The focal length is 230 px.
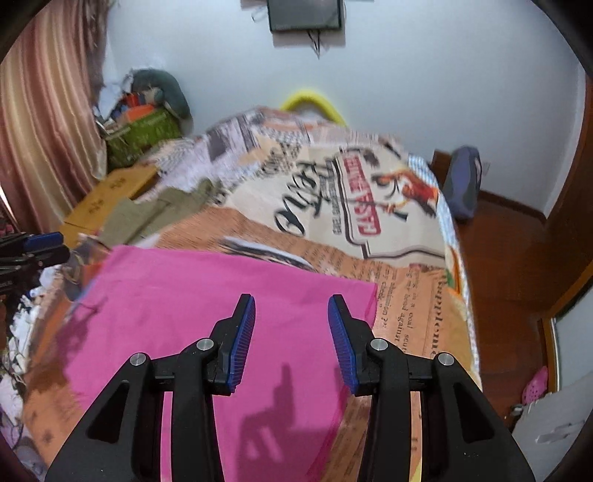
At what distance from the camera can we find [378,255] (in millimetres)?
304

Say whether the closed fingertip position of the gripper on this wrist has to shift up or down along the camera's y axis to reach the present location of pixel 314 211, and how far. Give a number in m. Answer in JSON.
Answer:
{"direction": "up", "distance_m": 0.093}

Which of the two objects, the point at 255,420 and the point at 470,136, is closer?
the point at 255,420

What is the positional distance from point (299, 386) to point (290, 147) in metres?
0.53

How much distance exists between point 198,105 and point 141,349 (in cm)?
168.8

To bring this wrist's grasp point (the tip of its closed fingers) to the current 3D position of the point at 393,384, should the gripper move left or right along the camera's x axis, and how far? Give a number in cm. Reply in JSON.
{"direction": "right", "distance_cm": 3.1}

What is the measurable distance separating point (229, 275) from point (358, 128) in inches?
52.17

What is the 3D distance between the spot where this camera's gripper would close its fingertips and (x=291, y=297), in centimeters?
11.8

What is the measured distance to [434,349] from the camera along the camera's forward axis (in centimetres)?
20.5

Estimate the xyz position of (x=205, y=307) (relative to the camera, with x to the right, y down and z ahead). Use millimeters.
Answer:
(-84, 61, 212)

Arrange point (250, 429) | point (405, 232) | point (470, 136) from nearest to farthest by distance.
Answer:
point (250, 429)
point (405, 232)
point (470, 136)

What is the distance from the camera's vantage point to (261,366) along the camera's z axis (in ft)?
0.61

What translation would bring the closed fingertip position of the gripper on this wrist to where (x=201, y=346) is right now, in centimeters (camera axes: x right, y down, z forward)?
(-3.4, 0.1, -5.4)

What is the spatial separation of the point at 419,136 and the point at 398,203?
1.15 meters

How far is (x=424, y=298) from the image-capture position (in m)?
0.25

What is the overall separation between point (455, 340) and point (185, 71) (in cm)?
189.0

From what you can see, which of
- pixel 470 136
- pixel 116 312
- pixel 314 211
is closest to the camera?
pixel 116 312

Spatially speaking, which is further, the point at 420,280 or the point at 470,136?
the point at 470,136

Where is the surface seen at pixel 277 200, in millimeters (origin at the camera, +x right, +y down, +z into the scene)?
(-21, -74, 373)

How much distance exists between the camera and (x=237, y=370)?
72 millimetres

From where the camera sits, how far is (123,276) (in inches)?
9.30

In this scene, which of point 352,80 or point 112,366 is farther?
point 352,80

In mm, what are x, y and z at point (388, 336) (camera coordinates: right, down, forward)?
(111, 101, 226)

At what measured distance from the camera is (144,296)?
8.72 inches

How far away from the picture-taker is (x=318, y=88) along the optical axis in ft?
3.63

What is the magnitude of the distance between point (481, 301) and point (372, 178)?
892 mm

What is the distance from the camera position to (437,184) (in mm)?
614
